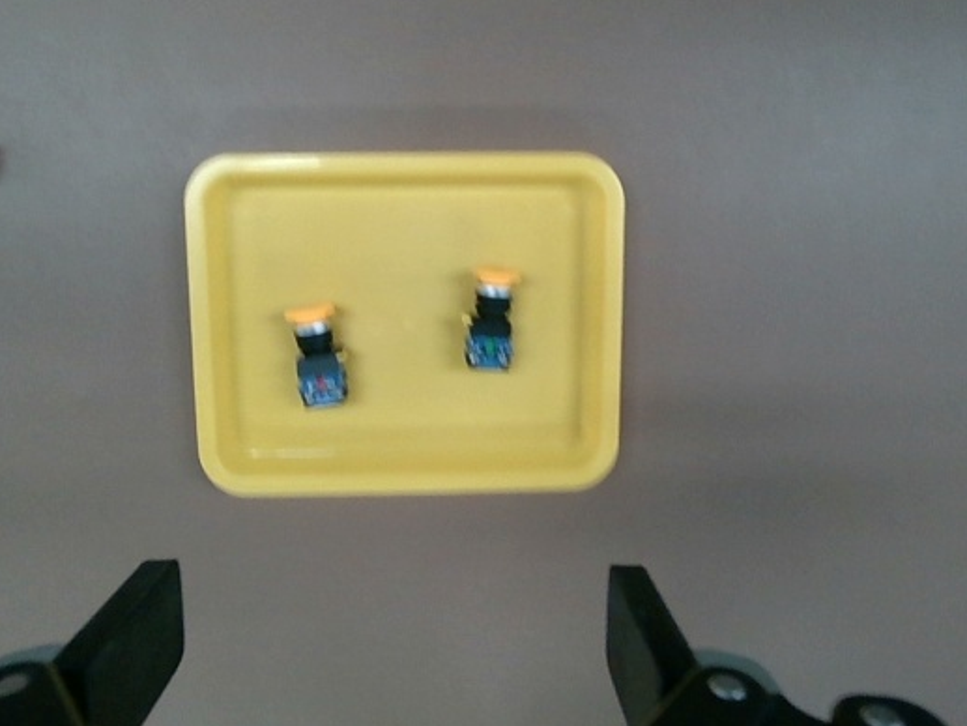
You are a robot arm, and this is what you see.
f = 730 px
Query: Check whether the yellow tray @ (412, 470) sits less than 30 cm away from the jaw tips. (yes/no)
Result: No
